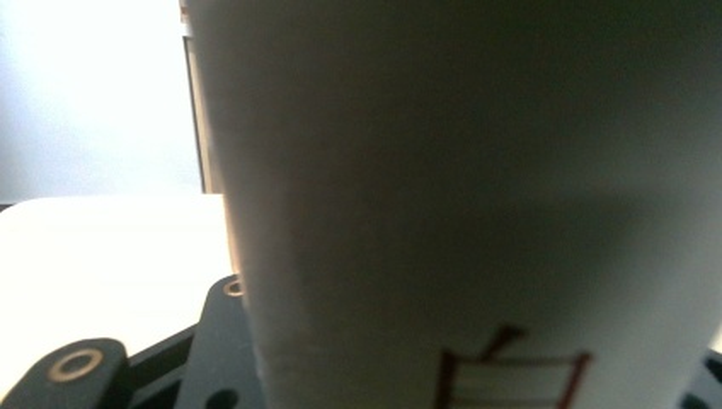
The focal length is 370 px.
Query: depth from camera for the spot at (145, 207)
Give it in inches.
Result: 14.9
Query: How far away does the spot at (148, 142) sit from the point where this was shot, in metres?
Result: 1.305
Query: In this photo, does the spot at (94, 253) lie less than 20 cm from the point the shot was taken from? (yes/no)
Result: no
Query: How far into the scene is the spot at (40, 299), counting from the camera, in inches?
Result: 9.9
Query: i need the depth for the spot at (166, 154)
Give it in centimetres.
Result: 132.6
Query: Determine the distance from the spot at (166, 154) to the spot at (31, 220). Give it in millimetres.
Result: 1080
